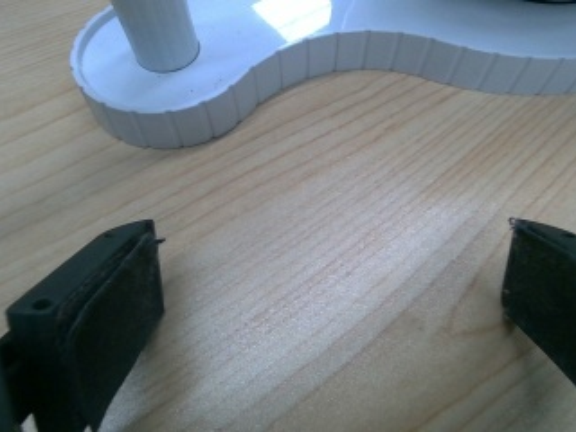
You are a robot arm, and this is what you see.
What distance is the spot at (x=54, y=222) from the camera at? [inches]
about 4.3 inches
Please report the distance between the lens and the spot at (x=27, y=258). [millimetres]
about 104 millimetres
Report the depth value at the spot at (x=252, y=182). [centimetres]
about 11.4 centimetres
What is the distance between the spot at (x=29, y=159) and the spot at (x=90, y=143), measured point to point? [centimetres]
about 1.8 centimetres
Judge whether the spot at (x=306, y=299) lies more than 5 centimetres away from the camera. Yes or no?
yes
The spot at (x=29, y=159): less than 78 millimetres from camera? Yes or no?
no
